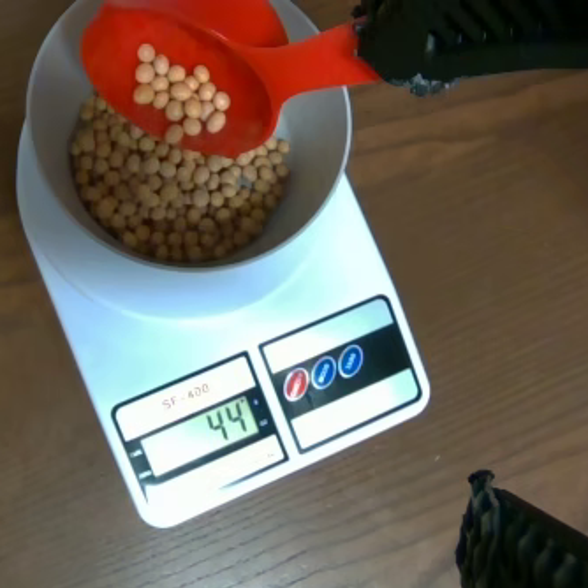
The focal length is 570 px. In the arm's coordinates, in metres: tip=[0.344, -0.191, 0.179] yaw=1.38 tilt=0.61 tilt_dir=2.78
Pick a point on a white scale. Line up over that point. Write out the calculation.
White scale: pixel (250, 360)
Where the gripper would land: (164, 445)
Offset right in the picture ≈ 0.039 m
Offset up in the picture ≈ 0.039 m
Picture right, in the arm's axes = (cos(yaw), sin(yaw)) = (cos(1.38), sin(1.38)) = (0.190, 0.982)
Picture up, in the arm's axes = (-sin(yaw), cos(yaw)) = (-0.982, 0.190)
Move = offset right × picture right + offset up × picture up = 0.039 × (0.190, 0.982) + 0.039 × (-0.982, 0.190) = (-0.031, 0.046) m
Goal = tip + move = (0.344, -0.191) + (-0.031, 0.046) = (0.313, -0.145) m
Distance to move = √((-0.031)² + 0.046²) = 0.055 m
Lined up before moving (within 0.02 m)? 0.055 ≥ 0.02, so no
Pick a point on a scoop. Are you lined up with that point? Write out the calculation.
Scoop: pixel (219, 34)
Where the gripper would land: (164, 445)
Offset right in the picture ≈ 0.010 m
Offset up in the picture ≈ 0.134 m
Picture right, in the arm's axes = (cos(yaw), sin(yaw)) = (cos(1.38), sin(1.38)) = (0.190, 0.982)
Picture up, in the arm's axes = (-sin(yaw), cos(yaw)) = (-0.982, 0.190)
Move = offset right × picture right + offset up × picture up = 0.010 × (0.190, 0.982) + 0.134 × (-0.982, 0.190) = (-0.130, 0.035) m
Goal = tip + move = (0.344, -0.191) + (-0.130, 0.035) = (0.214, -0.156) m
Distance to move = √((-0.130)² + 0.035²) = 0.135 m
Lined up (within 0.02 m)? 0.135 ≥ 0.02, so no
